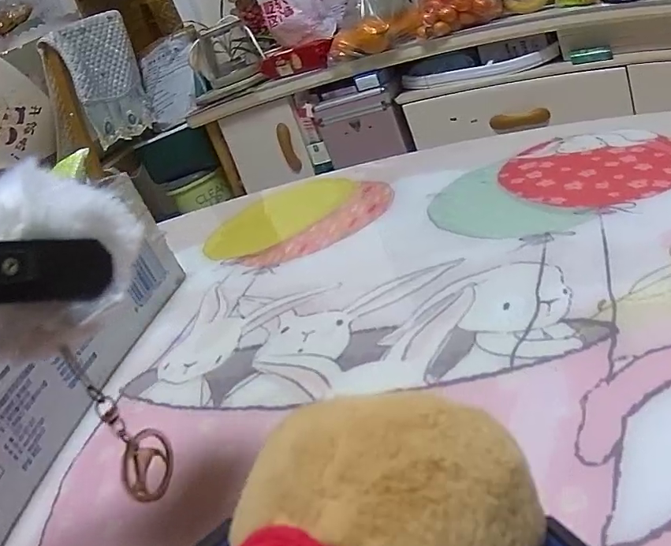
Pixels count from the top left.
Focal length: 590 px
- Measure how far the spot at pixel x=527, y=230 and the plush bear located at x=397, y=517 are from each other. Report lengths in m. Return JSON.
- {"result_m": 0.250}
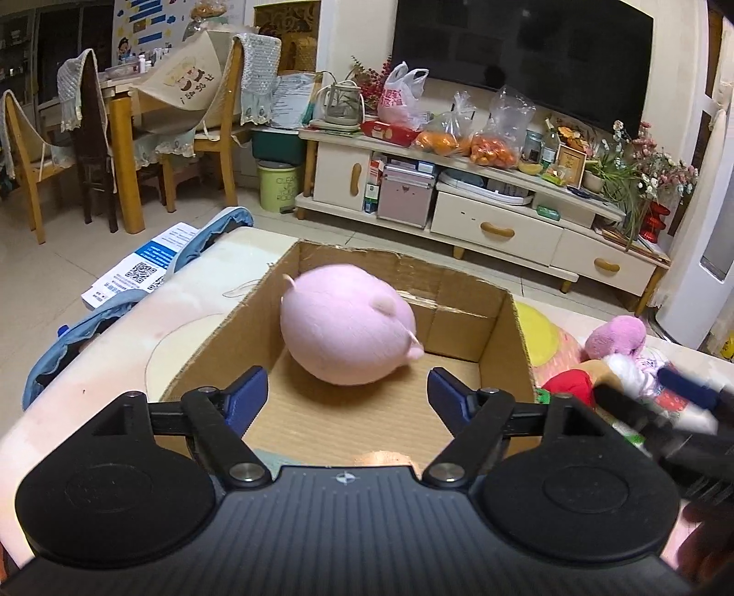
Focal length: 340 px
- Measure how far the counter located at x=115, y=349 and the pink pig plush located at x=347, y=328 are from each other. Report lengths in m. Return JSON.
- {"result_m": 0.220}
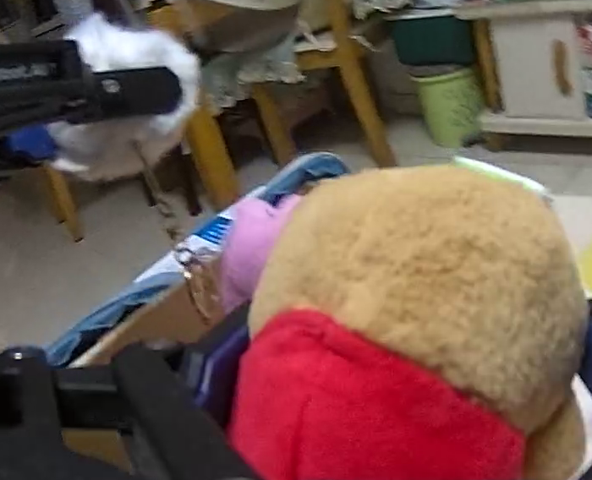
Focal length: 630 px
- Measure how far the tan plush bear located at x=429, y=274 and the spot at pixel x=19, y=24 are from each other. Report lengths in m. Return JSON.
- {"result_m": 4.239}
